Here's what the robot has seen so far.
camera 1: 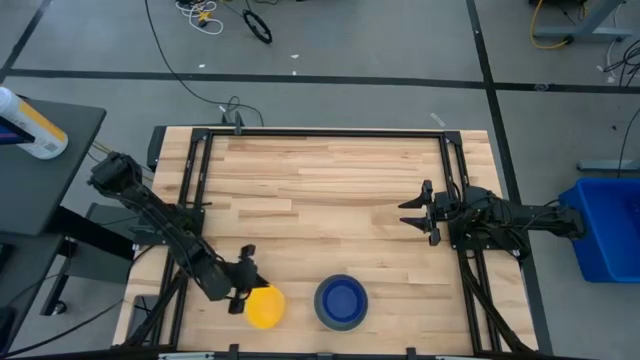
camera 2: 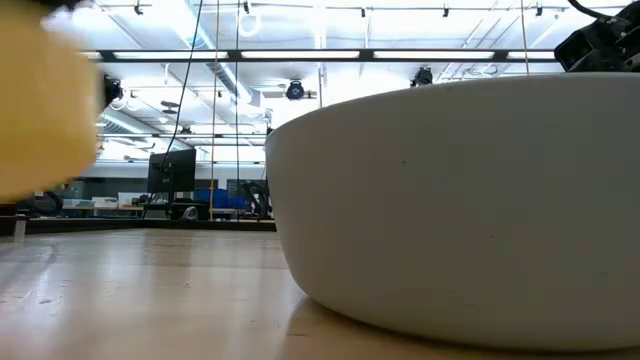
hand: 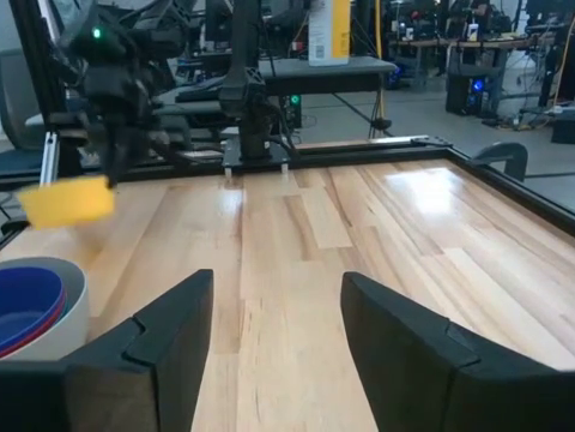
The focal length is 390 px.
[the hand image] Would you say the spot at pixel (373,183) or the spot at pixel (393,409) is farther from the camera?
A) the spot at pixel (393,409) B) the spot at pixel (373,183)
B

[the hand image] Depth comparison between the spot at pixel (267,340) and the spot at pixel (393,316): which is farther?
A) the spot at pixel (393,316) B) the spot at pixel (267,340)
B

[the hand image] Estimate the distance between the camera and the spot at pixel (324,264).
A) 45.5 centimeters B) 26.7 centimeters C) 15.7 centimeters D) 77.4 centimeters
A

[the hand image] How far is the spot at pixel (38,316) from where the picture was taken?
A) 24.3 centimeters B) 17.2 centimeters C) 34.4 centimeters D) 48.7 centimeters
C

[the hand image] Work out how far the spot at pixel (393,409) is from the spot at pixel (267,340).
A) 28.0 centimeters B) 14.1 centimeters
A

